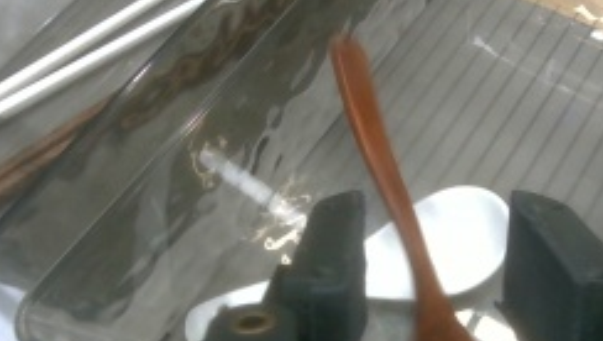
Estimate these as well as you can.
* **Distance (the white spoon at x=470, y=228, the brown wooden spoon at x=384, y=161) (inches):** 2
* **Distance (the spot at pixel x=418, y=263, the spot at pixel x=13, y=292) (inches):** 7
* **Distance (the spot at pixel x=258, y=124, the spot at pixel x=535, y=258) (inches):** 7
